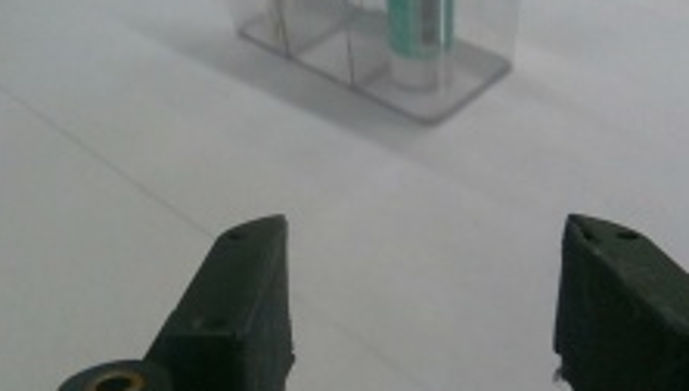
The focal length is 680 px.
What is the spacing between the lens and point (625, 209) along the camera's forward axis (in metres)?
0.23

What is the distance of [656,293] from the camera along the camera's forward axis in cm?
7.7

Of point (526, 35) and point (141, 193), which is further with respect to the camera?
point (526, 35)

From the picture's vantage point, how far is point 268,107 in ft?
0.95

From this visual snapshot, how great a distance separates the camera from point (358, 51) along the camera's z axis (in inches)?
10.75

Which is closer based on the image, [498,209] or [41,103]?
[498,209]

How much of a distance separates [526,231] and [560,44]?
0.387ft

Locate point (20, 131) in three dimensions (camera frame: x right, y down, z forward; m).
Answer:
(-0.138, -0.027, 0.294)

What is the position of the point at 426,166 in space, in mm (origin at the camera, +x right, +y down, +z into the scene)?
(31, -11, 252)

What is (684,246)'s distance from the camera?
0.21m

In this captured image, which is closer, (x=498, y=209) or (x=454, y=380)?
(x=454, y=380)

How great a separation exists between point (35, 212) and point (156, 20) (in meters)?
0.14

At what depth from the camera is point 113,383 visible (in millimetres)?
69

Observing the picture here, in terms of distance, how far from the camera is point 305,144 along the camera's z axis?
0.878 ft

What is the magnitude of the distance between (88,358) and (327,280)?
76 mm

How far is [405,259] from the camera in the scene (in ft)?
0.72

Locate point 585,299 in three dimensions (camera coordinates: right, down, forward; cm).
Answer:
(3.3, 1.4, 9.1)

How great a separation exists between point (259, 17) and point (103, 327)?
16.2cm

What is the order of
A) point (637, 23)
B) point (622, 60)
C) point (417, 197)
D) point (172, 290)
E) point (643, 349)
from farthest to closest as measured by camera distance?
point (637, 23), point (622, 60), point (417, 197), point (172, 290), point (643, 349)

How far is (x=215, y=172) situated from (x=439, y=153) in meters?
0.09

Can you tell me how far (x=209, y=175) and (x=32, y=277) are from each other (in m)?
0.07

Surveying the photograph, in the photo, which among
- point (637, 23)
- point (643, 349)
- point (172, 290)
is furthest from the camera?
point (637, 23)

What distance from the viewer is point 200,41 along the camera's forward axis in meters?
0.34
